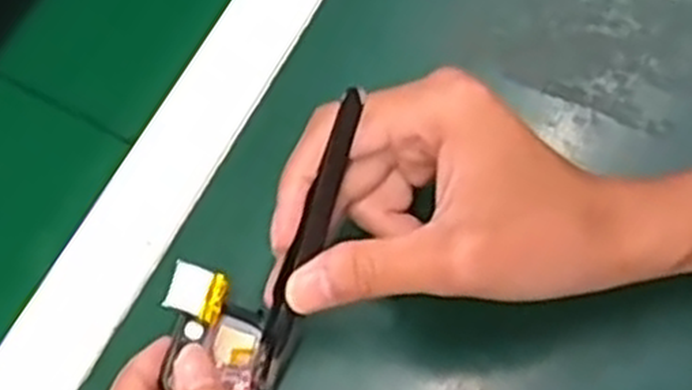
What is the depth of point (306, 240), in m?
0.34
